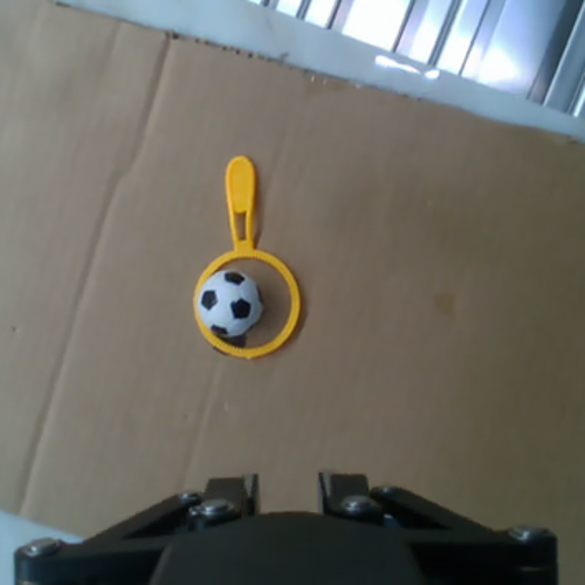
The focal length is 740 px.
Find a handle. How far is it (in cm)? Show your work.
Position in the image: (240, 179)
Opposite edges: (241, 156), (241, 250)
Apparent span = 250 - 156 = 94 px
Physical span ~ 5.3 cm
Depth = focal length * physical span / apparent span = 740 * 5.3 / 94 = 41.7 cm
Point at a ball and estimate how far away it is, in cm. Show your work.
Position in the image: (230, 294)
Opposite edges: (206, 280), (252, 326)
Apparent span = sqrt((252 - 206)**2 + (326 - 280)**2) = 65 px
Physical span ~ 3.4 cm
Depth = focal length * physical span / apparent span = 740 * 3.4 / 65 = 38.7 cm
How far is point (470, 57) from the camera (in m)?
0.418
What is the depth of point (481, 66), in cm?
41.7
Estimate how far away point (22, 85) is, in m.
0.429
